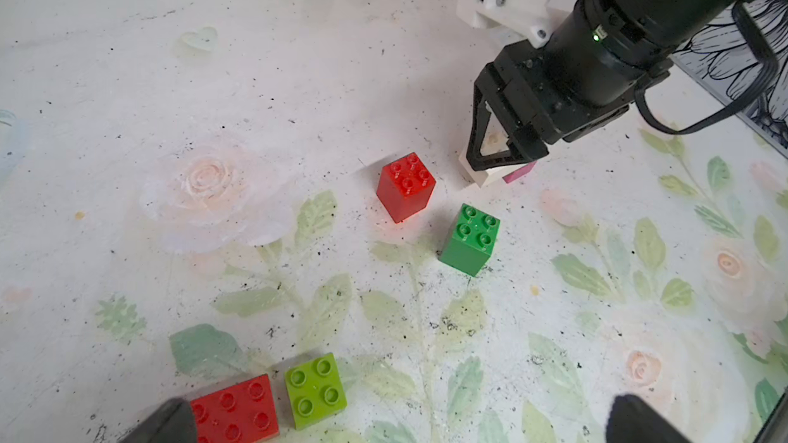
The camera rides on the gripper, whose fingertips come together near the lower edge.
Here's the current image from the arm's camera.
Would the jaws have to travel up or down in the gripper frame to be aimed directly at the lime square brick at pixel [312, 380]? down
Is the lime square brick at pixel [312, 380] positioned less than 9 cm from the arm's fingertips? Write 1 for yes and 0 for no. 0
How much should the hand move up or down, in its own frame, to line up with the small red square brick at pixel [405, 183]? 5.9 cm down
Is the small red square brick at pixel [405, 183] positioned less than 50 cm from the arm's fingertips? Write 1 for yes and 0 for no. 1
